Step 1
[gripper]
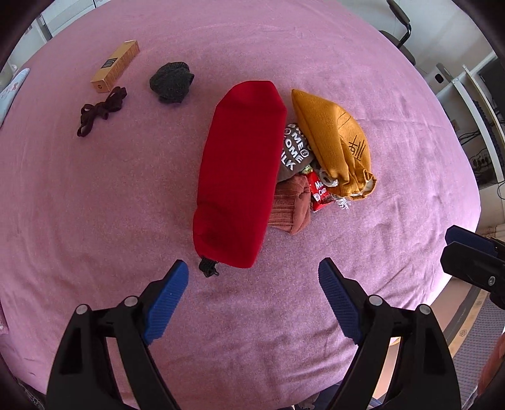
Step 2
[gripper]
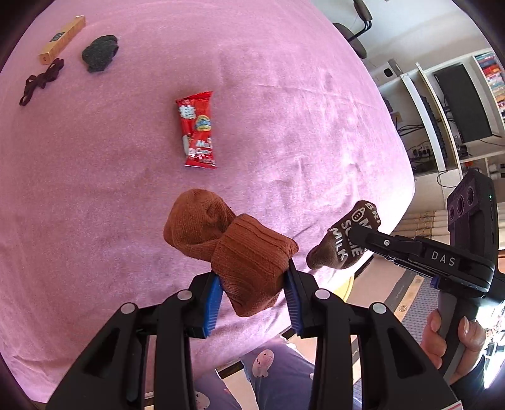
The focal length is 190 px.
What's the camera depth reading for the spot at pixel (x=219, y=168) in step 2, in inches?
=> Somewhere near 9 inches.
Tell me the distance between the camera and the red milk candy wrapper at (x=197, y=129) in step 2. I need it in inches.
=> That's 8 inches.
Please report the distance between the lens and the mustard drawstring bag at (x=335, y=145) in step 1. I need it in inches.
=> About 7 inches.
